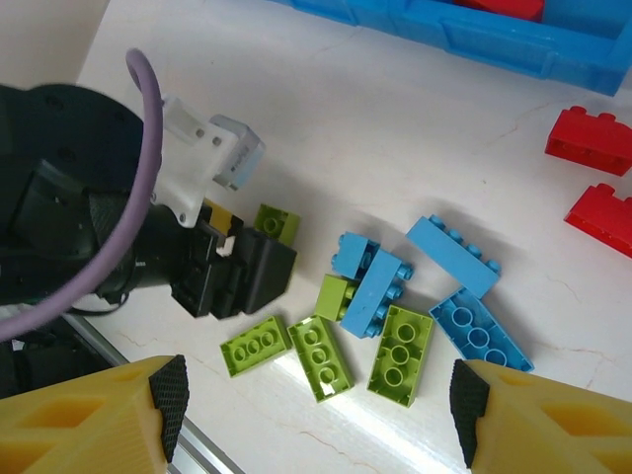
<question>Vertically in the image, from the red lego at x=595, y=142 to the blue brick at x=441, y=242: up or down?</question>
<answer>Down</answer>
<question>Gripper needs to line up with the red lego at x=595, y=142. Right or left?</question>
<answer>Right</answer>
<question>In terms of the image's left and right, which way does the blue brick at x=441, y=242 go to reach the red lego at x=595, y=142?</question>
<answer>Right</answer>
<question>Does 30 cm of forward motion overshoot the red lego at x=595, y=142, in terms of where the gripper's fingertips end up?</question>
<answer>Yes</answer>
